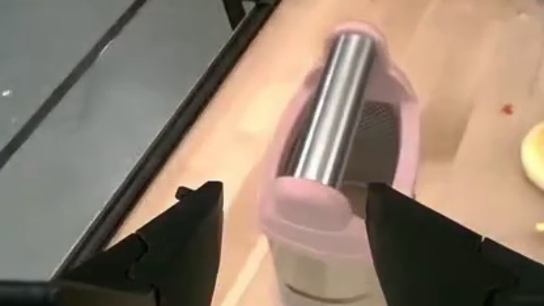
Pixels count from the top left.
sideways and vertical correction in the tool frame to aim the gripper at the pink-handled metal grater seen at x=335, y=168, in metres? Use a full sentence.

The alignment correction needed for the pink-handled metal grater seen at x=335, y=168 in the gripper's frame is 0.026 m to the right and 0.027 m down.

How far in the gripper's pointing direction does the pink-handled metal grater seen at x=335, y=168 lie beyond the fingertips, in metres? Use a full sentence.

Depth-wise, along the approach, the pink-handled metal grater seen at x=335, y=168 lies in front of the fingers by 0.075 m.

